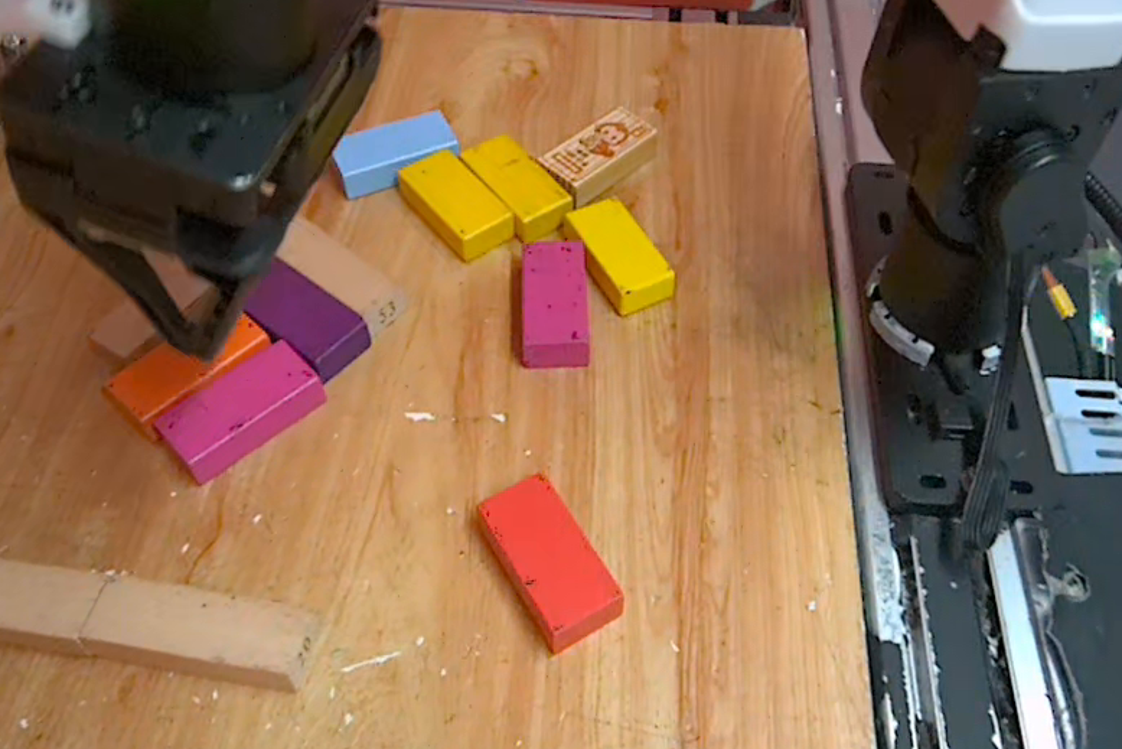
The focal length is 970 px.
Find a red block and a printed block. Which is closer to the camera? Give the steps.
Red block: pixel (545, 562), depth ≈ 35.8 cm
Printed block: pixel (606, 147), depth ≈ 49.6 cm
Depths: 35.8 < 49.6
Answer: red block
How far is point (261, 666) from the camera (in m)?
0.331
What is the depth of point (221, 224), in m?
0.274
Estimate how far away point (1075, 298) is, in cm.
46.6
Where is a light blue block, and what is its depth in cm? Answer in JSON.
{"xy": [391, 153], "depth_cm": 48.9}
